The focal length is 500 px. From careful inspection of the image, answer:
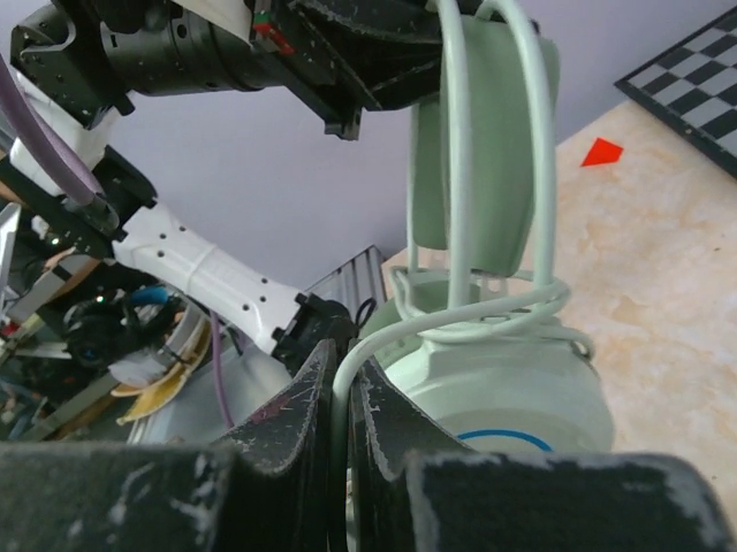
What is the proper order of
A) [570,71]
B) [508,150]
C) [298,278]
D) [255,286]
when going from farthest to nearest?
1. [298,278]
2. [570,71]
3. [255,286]
4. [508,150]

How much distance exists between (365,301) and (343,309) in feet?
0.694

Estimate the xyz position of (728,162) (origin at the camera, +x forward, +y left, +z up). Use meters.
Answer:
(0.480, -0.344, 0.109)

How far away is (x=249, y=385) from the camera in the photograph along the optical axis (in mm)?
797

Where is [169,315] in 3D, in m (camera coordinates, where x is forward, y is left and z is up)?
(0.924, 0.373, -0.075)

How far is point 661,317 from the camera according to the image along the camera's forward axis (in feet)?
1.435

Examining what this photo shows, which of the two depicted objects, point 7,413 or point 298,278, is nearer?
point 298,278

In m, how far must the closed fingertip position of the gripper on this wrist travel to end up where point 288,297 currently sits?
0.374

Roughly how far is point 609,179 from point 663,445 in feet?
1.109

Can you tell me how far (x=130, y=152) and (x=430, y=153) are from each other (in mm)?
617

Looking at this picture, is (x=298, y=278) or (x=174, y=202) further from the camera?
(x=298, y=278)

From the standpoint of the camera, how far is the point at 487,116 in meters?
0.189

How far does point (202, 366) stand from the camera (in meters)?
0.944

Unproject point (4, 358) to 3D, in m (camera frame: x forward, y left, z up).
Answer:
(2.894, 2.182, -0.493)

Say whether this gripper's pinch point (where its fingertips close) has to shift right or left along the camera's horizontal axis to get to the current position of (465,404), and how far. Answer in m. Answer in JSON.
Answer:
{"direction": "right", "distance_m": 0.041}

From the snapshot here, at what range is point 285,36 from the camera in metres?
0.208

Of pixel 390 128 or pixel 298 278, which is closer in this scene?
pixel 390 128

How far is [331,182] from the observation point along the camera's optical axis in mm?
782

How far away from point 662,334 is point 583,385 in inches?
11.63

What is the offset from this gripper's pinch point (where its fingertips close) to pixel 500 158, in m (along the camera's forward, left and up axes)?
(0.037, -0.056, 0.065)

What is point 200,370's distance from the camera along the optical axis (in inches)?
36.86

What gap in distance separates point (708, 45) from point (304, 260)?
0.637 metres

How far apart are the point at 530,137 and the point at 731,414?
0.302 metres

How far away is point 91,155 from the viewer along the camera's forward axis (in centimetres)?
44.7

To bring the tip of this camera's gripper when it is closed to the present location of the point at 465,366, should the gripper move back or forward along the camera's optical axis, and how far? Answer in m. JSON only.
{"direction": "forward", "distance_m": 0.029}

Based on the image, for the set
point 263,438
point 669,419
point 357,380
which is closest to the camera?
point 263,438

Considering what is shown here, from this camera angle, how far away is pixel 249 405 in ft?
2.486
